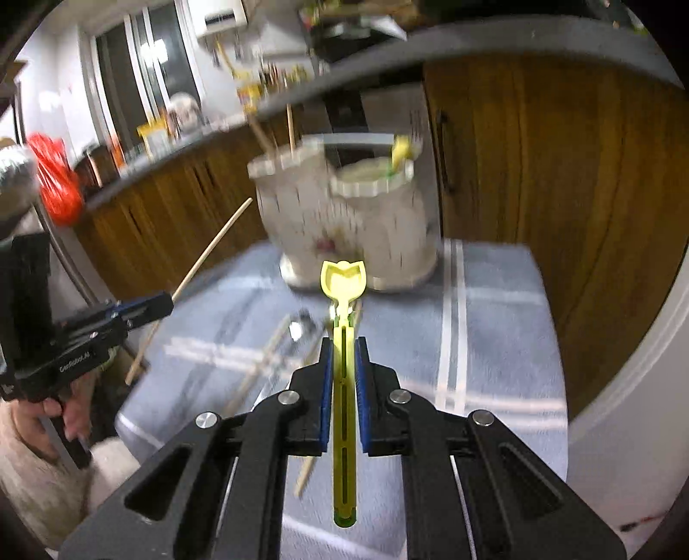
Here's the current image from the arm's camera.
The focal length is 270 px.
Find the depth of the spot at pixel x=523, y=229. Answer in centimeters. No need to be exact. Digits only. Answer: 33
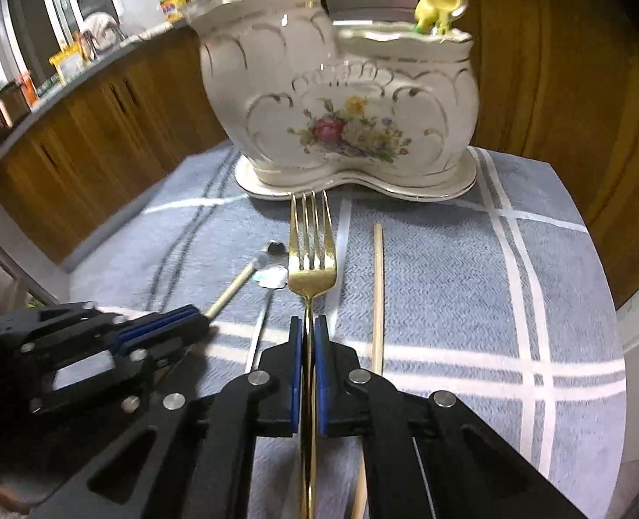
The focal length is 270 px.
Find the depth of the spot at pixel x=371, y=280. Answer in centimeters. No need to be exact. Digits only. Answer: 15
